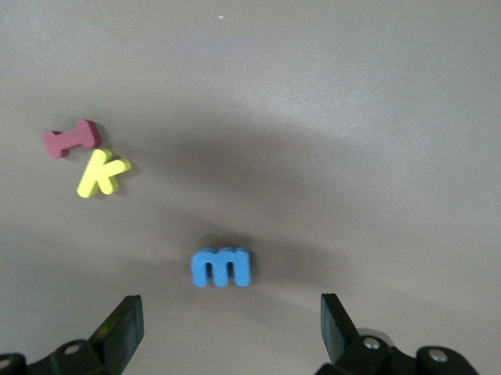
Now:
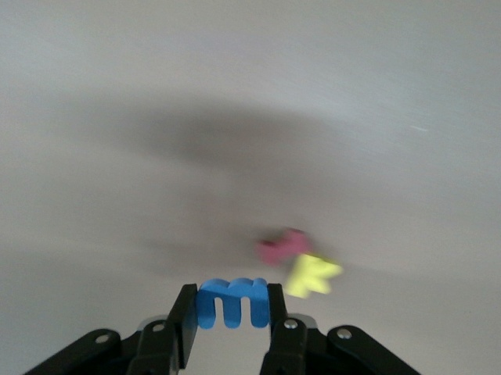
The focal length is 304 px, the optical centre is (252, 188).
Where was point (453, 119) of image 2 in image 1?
[290, 24]
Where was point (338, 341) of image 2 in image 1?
on the gripper
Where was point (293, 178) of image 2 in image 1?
[124, 79]
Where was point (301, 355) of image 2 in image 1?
on the gripper
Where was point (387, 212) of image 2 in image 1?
[222, 125]
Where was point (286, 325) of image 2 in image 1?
on the gripper
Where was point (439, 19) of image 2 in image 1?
out of view
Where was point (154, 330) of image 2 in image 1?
on the gripper
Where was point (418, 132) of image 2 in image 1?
[254, 36]
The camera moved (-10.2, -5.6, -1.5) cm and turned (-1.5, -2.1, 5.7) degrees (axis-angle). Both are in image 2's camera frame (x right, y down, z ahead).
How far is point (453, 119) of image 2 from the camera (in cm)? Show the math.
Same point in image 1: (290, 24)
Lens distortion: small
With the camera's turn undone = (290, 24) rotated by (1.5, 2.1, -5.7) degrees = (285, 9)
Parallax in x = 285 - 453 = -168 px
Pixels from centre = 285 - 252 = 33 px
Depth = (focal length · move right - pixels from centre · move ahead) / parallax = (304 · (-10.2) - 33 · (-1.5)) / (-168) = (-3100.8 - (-49.5)) / (-168) = -3051.3 / (-168) = 18.2 cm
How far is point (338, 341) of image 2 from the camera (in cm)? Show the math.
Same point in image 1: it moves with the camera, so can't triangulate
Depth by eye ≈ 10.4 cm
